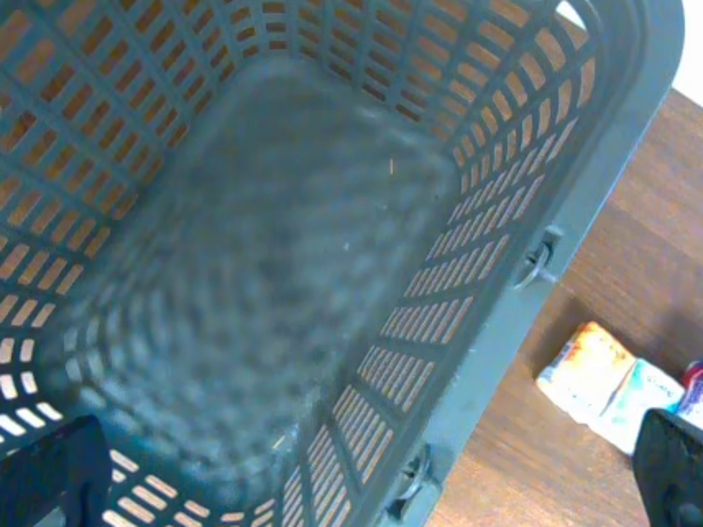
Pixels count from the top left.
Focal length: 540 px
the grey basket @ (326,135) side relative to gripper (left/right) = Left
the grey basket distance along gripper axis = 42.0 centimetres
